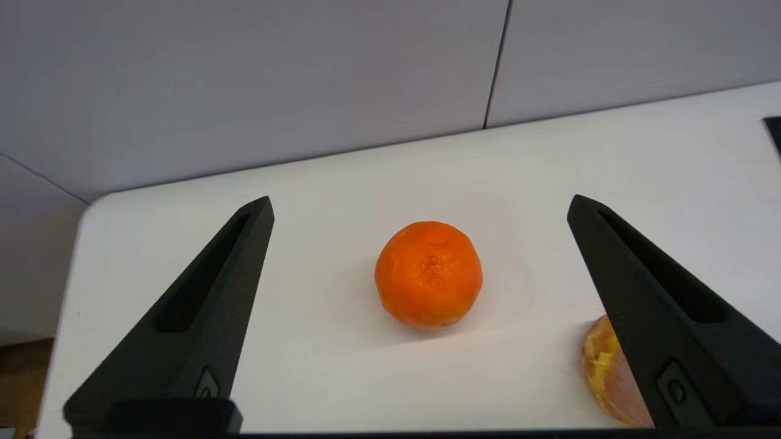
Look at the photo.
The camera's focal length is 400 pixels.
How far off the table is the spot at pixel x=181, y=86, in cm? 11.2
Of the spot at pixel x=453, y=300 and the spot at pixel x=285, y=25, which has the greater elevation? spot at pixel x=285, y=25
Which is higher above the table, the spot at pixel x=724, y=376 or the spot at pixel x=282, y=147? spot at pixel x=724, y=376
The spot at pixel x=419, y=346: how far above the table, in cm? 0.0
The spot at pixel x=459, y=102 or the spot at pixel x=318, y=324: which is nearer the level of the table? spot at pixel x=318, y=324
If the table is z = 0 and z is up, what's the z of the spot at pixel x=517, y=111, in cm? 2.1
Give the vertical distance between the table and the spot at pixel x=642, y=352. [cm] 22.2
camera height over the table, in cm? 31.6
